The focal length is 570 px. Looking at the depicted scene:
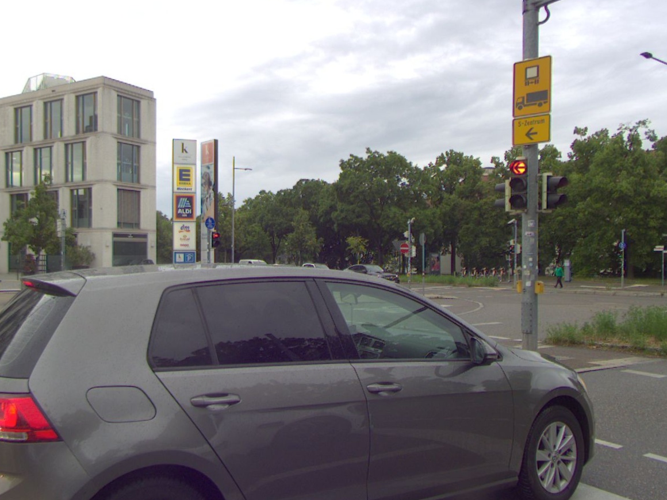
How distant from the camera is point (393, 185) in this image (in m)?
62.4

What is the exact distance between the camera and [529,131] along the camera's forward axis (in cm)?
999

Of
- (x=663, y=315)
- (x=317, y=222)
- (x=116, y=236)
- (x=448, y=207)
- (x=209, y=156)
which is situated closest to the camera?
(x=663, y=315)

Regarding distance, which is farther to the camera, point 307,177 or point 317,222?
point 307,177

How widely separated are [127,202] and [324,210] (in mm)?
24929

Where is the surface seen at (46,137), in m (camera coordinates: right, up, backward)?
(-25.91, 9.79, -48.19)

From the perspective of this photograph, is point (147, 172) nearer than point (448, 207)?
Yes

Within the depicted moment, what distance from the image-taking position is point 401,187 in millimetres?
62704

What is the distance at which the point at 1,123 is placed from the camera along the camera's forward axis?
166 feet

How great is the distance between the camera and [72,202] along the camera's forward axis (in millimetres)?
47567

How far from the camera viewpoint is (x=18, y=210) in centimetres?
1978

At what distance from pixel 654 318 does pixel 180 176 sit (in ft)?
105

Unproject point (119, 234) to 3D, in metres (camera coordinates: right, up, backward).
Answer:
(-18.68, 1.28, -47.54)

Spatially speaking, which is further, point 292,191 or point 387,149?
point 292,191

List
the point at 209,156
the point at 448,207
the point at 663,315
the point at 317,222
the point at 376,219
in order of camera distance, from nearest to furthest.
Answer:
the point at 663,315
the point at 209,156
the point at 448,207
the point at 317,222
the point at 376,219

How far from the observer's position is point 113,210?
47089mm

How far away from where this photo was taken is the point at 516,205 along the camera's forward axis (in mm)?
68960

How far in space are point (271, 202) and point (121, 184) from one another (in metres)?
27.3

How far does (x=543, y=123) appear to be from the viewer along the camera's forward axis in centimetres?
988

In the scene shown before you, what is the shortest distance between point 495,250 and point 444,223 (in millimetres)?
8866

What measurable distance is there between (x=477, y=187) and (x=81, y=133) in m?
42.1

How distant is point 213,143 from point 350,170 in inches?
1042

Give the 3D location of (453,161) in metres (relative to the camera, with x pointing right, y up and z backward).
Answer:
(14.70, 10.60, -73.57)
